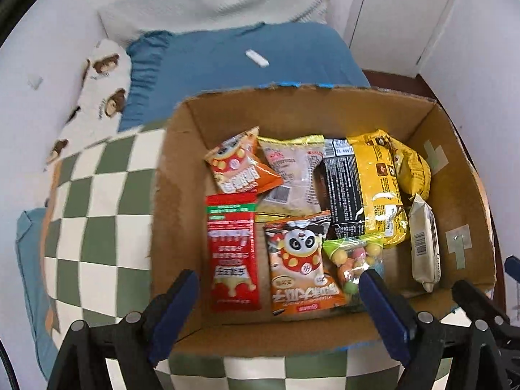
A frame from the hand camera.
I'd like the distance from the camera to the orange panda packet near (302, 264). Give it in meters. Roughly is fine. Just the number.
0.22
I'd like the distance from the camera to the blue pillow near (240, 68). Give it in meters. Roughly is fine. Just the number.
0.86
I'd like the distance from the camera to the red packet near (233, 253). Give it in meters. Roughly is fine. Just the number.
0.23
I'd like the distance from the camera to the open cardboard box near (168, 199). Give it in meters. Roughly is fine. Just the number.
0.19
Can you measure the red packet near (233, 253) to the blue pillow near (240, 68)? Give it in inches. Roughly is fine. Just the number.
37
